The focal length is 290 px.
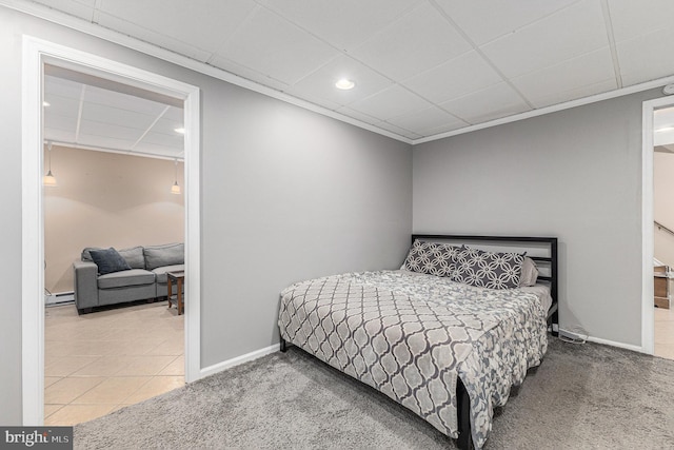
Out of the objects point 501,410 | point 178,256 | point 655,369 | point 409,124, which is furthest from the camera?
point 178,256

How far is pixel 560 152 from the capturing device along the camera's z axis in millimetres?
3090

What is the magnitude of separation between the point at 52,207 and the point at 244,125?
169 inches

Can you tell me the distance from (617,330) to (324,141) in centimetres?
343

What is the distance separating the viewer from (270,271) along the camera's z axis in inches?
109

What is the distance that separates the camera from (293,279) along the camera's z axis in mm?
2949

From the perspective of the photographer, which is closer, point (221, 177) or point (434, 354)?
point (434, 354)

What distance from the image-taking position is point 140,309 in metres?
4.21

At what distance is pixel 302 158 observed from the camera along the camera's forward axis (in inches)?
119

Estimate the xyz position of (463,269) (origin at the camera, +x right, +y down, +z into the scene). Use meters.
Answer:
(1.41, 0.49, 3.25)

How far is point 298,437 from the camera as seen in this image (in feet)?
5.47

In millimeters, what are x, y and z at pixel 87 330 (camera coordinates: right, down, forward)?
(-2886, 1220, 3393)

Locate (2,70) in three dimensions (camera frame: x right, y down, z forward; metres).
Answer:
(-1.83, -0.85, 1.61)

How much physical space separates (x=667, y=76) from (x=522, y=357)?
2674 mm

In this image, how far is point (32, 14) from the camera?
5.51ft

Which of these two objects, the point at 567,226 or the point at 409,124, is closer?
the point at 567,226

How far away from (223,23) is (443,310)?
2.39 metres

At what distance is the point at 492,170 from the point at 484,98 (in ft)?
3.27

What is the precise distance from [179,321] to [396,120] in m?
3.67

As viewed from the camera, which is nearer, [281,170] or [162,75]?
[162,75]

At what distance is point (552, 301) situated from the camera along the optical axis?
3010 millimetres

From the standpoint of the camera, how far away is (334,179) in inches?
131

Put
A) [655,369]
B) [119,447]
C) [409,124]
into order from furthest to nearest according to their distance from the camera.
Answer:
1. [409,124]
2. [655,369]
3. [119,447]
